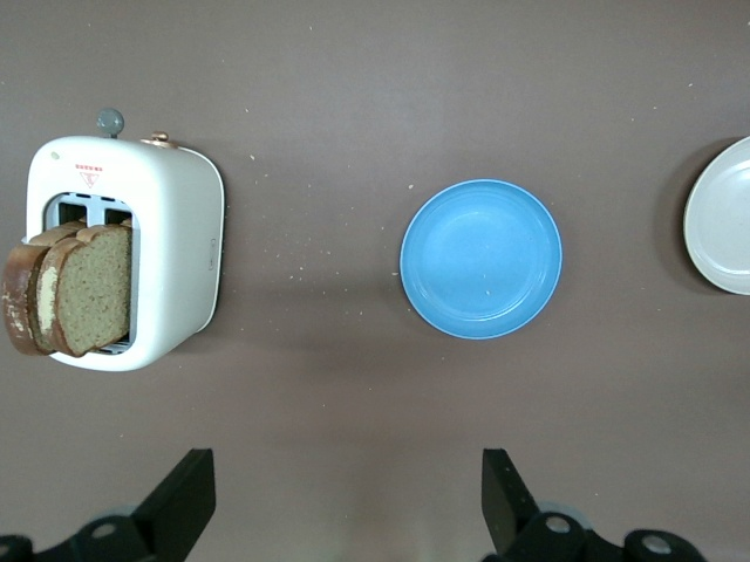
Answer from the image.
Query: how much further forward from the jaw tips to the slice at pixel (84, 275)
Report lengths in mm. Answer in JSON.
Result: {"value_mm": 218}
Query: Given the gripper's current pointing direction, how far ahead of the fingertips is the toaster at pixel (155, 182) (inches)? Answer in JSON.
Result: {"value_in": 10.0}
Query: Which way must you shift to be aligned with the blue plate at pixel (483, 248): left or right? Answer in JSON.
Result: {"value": "right"}
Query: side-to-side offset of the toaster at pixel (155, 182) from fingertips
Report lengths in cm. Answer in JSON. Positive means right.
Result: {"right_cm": -19.1}
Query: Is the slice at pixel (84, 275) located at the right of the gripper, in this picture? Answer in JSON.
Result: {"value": false}
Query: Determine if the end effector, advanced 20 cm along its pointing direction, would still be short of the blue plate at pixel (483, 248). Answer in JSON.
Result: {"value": true}
